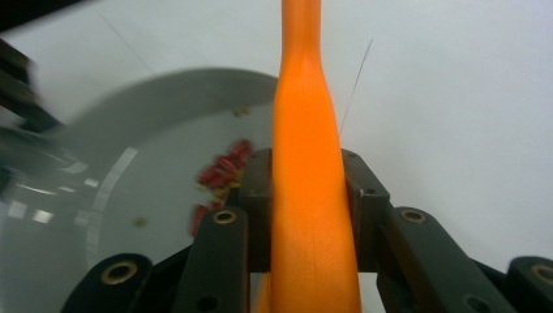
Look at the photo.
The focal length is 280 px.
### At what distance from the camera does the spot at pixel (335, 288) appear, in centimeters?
Approximately 6.8 cm

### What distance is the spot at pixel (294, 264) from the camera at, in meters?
Approximately 0.072 m

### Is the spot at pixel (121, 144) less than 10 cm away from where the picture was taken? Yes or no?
No

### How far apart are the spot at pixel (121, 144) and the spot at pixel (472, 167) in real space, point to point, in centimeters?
Approximately 22.4 cm

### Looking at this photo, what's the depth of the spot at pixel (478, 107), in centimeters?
Approximately 18.0 cm

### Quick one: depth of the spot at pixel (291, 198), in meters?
Approximately 0.082 m

